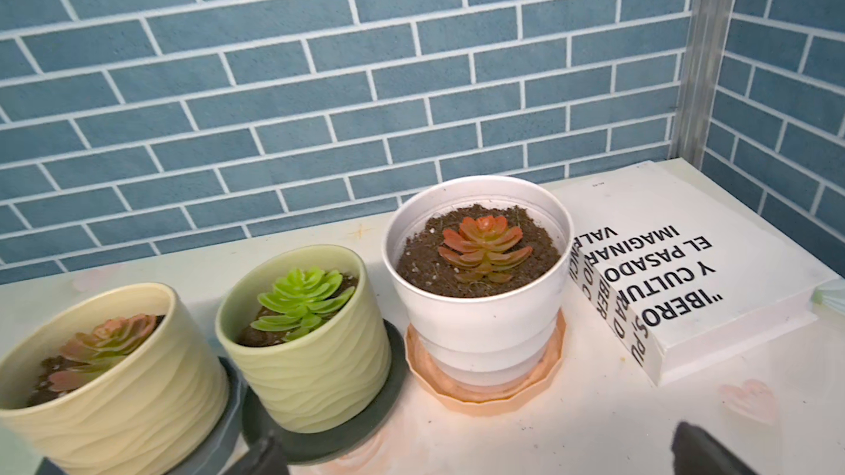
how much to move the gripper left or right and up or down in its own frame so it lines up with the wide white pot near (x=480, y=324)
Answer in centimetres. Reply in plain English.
Go 0.4 cm right and 7.1 cm down.

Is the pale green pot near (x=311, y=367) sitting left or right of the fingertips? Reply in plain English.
Looks like left.

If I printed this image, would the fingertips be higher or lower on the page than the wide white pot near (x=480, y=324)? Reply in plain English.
In the image, the fingertips appear lower than the wide white pot near (x=480, y=324).

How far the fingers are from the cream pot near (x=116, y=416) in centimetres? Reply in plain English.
Estimated at 27.9 cm.

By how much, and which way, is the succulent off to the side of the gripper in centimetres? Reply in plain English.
That's 0.5 cm right.

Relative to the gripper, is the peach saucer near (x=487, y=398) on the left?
Nope.

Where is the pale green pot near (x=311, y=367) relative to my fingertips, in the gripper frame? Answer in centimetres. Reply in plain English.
Shift 10.7 cm left, 11.1 cm down and 13.1 cm forward.

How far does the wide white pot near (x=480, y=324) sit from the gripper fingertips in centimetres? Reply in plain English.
roughly 14.3 cm

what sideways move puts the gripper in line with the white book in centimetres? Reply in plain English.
Just about 20.1 cm right.

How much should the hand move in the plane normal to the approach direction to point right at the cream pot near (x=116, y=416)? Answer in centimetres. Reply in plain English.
In the end effector's frame, pointing the fingers straight at the cream pot near (x=116, y=416) calls for a shift of 22.5 cm left and 12.6 cm down.

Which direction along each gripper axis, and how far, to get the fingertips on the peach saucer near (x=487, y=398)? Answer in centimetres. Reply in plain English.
Using the gripper's own axes, the move from the fingertips to the peach saucer near (x=487, y=398) is 1.1 cm right, 16.2 cm down and 15.3 cm forward.

